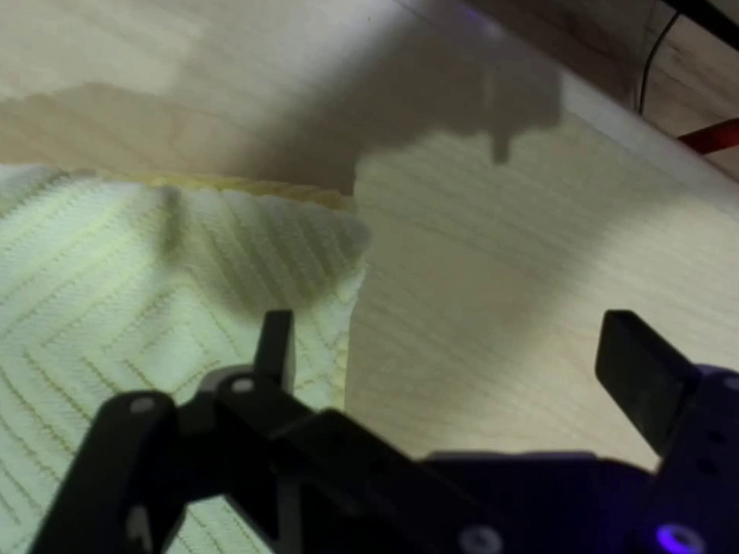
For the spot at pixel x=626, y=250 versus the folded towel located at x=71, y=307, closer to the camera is the folded towel located at x=71, y=307.
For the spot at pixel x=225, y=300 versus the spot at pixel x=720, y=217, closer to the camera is the spot at pixel x=225, y=300.
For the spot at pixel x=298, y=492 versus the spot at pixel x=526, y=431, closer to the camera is the spot at pixel x=298, y=492.
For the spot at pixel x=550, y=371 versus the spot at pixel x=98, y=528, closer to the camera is the spot at pixel x=98, y=528.
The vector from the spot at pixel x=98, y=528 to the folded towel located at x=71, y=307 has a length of 4.5 inches.
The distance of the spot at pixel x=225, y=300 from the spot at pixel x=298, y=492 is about 4.1 inches.
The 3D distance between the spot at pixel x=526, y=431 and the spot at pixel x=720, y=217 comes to 6.0 inches.
